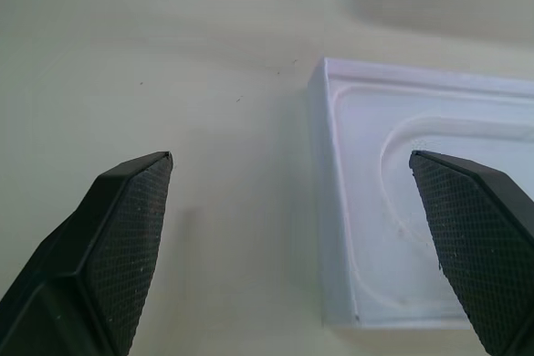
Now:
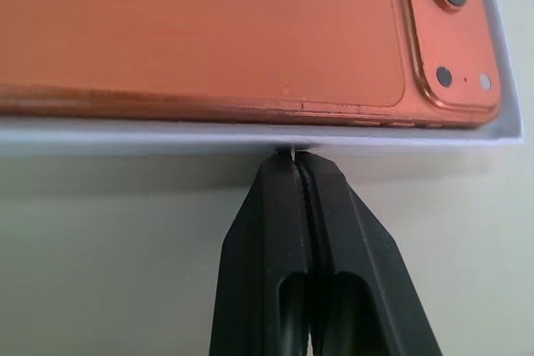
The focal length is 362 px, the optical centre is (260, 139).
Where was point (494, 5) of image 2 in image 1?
out of view
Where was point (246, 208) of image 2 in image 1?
on the gripper
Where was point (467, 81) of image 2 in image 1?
out of view
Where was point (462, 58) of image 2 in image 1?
out of view
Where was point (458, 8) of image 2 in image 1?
out of view
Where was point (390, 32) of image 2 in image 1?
out of view
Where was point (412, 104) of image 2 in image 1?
out of view
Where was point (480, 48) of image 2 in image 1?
out of view
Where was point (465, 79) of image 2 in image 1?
out of view
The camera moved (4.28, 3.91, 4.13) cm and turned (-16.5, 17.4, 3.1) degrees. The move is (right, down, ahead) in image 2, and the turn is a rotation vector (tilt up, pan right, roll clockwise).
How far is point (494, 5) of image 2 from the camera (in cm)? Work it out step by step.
Match in image 1: out of view, so can't triangulate
Estimated depth ≈ 14.5 cm
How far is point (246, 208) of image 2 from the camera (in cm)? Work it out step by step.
Match in image 1: it moves with the camera, so can't triangulate
Estimated depth ≈ 6.9 cm
